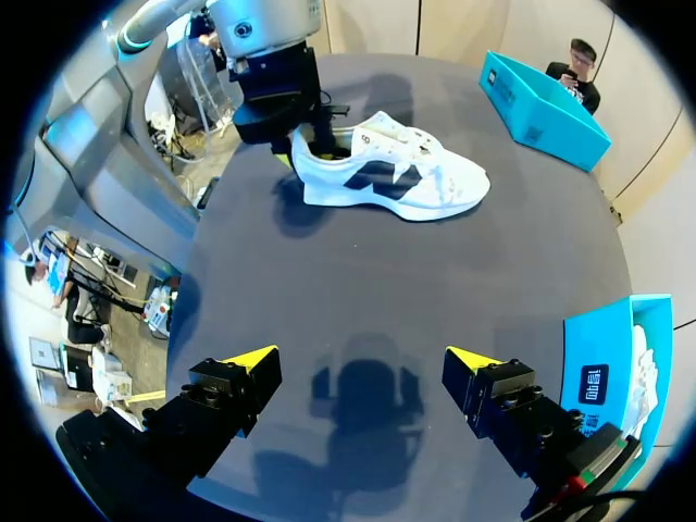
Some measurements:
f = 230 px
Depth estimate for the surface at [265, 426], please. 0.230 m, roughly.
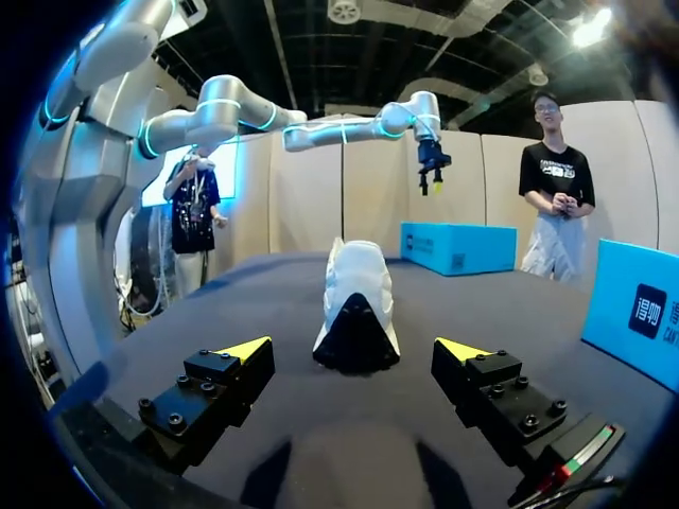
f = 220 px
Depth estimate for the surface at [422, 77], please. 3.579 m, roughly.
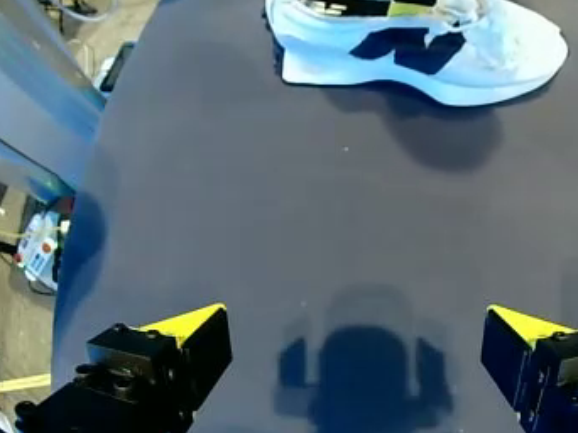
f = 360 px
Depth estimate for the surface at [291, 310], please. 0.280 m, roughly.
